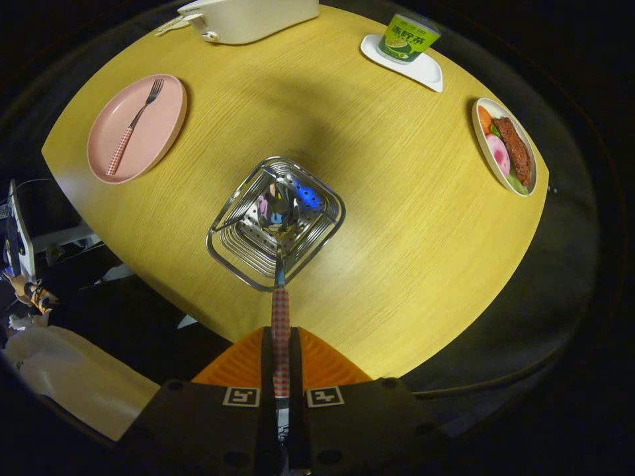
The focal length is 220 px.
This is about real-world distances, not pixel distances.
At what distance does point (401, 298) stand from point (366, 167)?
0.205m

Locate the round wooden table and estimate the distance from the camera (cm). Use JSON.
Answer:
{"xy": [384, 198], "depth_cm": 24.9}

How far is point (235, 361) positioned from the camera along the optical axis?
0.086 meters

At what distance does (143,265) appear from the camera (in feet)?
0.811

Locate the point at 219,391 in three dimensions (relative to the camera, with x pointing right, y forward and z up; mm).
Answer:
(-34, 55, -66)

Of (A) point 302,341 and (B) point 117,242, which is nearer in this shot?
(A) point 302,341

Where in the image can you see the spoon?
[280,265]

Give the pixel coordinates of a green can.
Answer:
(407,38)

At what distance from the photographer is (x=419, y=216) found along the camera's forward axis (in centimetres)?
25.6

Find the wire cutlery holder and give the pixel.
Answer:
(232, 248)

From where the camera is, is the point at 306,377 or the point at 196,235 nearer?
the point at 306,377

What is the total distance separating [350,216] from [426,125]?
0.184 meters

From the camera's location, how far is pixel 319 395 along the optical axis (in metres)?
0.060

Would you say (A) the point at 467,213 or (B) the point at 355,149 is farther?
(A) the point at 467,213

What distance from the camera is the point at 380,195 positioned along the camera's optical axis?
0.247m

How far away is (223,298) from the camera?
0.875ft

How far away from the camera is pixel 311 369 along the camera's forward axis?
86mm

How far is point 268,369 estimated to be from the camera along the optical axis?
8.3 cm

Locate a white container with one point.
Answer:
(252,18)

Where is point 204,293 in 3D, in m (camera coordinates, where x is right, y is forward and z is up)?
(-0.156, 0.263, -0.088)

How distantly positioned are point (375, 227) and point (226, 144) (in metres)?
0.214

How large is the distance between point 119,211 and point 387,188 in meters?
0.384

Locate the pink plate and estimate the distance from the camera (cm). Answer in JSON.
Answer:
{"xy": [156, 142], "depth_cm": 20.5}
